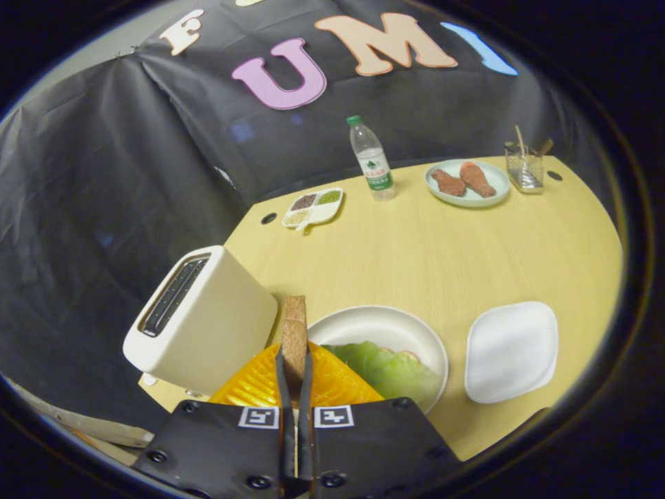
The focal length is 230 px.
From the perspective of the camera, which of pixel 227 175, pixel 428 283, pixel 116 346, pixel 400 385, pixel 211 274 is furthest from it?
pixel 227 175

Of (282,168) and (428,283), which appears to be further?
(282,168)

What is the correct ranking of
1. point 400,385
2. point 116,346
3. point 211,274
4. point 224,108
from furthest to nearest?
point 224,108, point 116,346, point 211,274, point 400,385

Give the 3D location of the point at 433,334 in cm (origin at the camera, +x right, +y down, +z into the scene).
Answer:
(12.2, 11.0, 22.9)

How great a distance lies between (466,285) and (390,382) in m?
0.192

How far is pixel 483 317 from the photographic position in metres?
0.237

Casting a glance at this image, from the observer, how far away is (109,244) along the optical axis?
1.508ft

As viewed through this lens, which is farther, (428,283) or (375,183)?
(375,183)

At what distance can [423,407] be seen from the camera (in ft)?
0.539

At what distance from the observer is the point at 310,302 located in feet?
1.161

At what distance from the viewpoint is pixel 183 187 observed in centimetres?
69.6

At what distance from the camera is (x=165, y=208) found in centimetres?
64.8

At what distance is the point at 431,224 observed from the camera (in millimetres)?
415

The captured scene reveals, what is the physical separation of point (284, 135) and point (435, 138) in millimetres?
495

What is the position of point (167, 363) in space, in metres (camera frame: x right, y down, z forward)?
(-0.166, 0.137, 0.159)

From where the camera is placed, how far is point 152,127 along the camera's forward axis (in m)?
0.518

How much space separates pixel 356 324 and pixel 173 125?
0.958 metres

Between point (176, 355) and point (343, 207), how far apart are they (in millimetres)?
506

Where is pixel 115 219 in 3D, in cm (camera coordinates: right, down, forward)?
(-69.6, -12.8, 47.9)

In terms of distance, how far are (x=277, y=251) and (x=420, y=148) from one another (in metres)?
0.562

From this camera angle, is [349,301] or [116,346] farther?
[116,346]

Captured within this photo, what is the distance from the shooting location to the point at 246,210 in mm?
924

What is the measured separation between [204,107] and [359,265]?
2.692 feet
